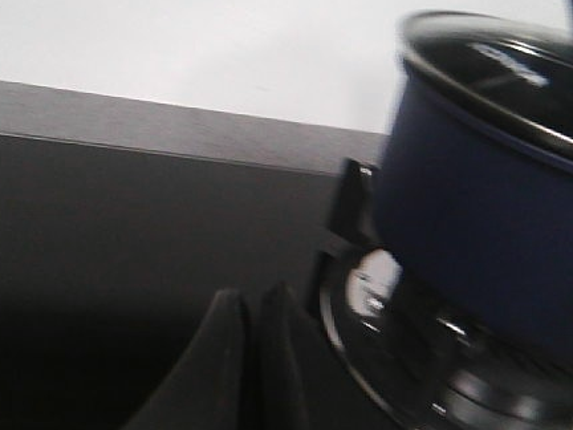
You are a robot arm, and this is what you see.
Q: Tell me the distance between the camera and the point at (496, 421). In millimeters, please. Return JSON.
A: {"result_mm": 311}
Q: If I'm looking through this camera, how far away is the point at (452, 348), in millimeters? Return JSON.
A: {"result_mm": 270}
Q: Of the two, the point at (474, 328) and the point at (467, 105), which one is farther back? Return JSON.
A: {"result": "point at (474, 328)"}
